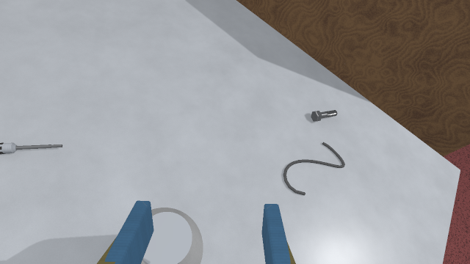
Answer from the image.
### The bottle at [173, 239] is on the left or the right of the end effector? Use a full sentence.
Compared with the jaws, the bottle at [173, 239] is off to the left.

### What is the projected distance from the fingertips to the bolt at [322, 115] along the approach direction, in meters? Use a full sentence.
The remaining forward travel before the fingers are even with the bolt at [322, 115] is 0.296 meters.

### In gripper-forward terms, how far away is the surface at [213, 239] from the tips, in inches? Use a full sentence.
Along where the gripper points, the separation between its tips and the surface at [213, 239] is 4.9 inches.

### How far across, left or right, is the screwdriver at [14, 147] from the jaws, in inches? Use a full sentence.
Laterally, the screwdriver at [14, 147] lies away from the gripper tips by 8.3 inches to the left.

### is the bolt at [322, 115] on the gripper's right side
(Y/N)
Y

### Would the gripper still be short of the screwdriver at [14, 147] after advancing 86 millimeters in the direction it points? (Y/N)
Y

